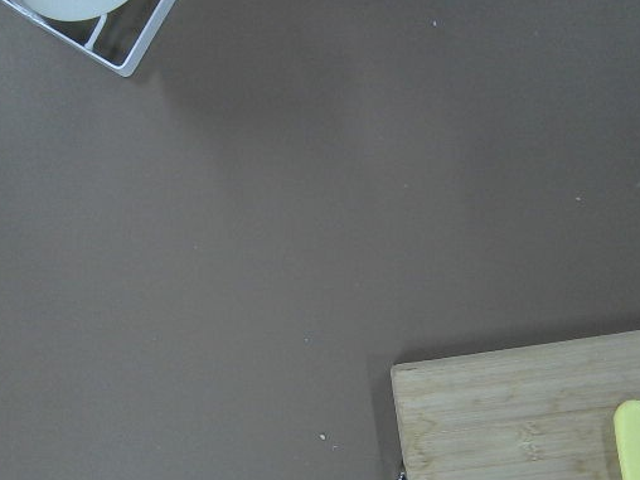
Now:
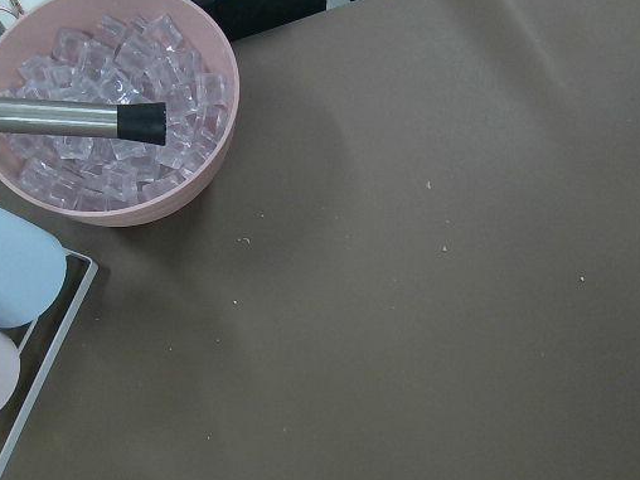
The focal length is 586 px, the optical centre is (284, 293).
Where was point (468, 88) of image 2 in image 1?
out of view
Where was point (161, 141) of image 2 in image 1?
out of view
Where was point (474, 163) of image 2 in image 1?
out of view
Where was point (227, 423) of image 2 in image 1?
[464, 10]
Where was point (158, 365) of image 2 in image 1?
out of view
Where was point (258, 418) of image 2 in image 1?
[506, 12]
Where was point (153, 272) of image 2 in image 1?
out of view
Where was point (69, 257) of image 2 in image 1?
out of view
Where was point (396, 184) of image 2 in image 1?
out of view
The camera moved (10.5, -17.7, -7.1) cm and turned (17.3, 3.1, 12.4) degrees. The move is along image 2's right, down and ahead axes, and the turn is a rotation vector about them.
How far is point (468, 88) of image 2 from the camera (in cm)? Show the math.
Match in image 1: out of view, so can't triangulate
Depth ≈ 53.6 cm
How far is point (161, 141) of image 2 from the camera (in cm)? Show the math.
Match in image 1: out of view, so can't triangulate
Depth ≈ 45.2 cm
